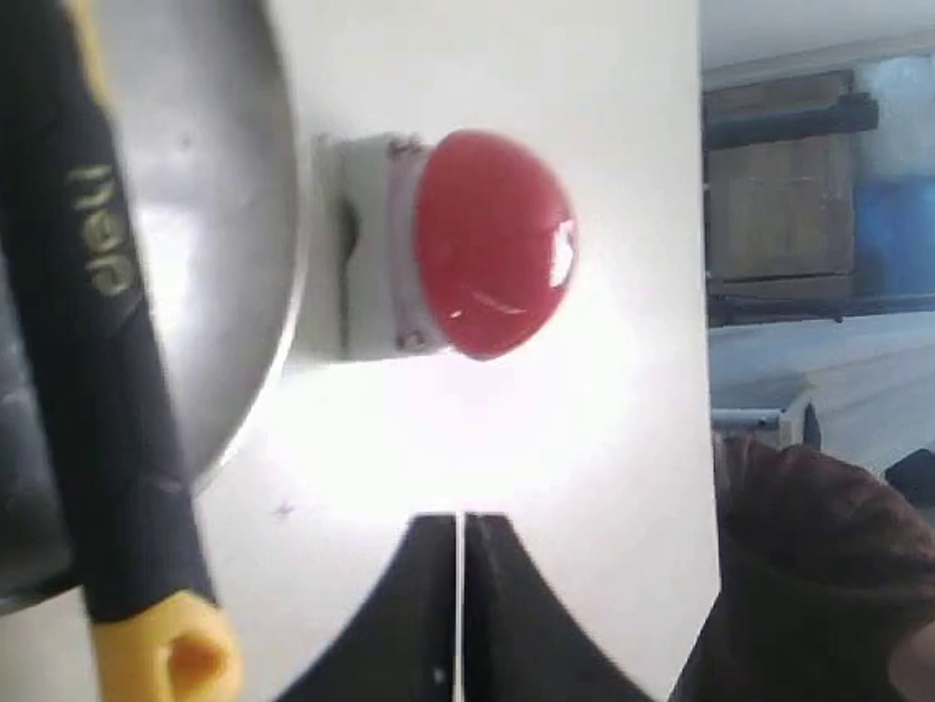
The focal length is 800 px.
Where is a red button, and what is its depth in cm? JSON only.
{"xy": [496, 228], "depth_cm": 28.9}
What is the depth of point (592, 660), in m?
0.079
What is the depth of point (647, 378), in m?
0.689
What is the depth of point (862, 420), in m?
2.052
